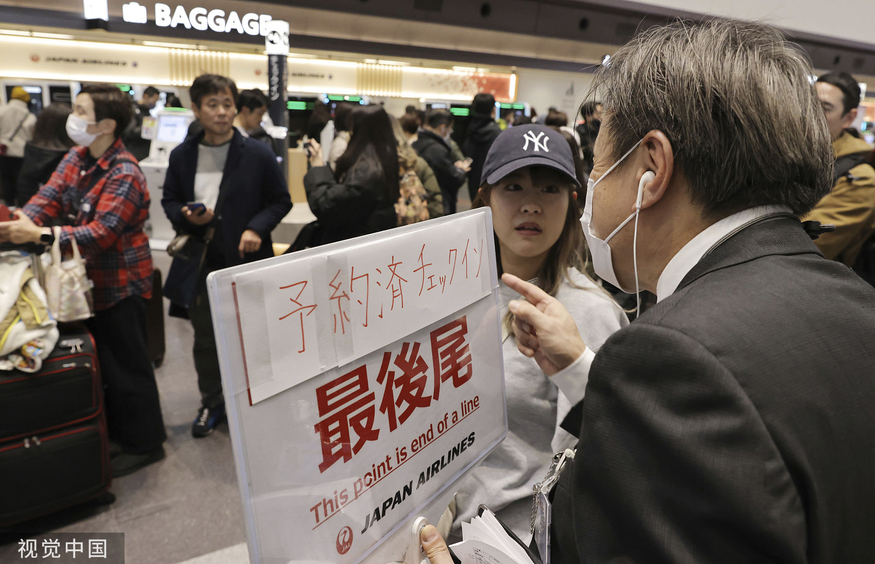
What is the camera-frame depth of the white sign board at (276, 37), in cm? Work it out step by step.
Opposite edges: (277, 20), (277, 54)
Actual span parallel to the image plane ≈ 32.2 cm
Apparent span = 54 − 20 = 34 px
Focal length ≈ 570 px
Distance from the camera = focal length × actual span / apparent span = 570 × 32.2 / 34 = 539.8 cm
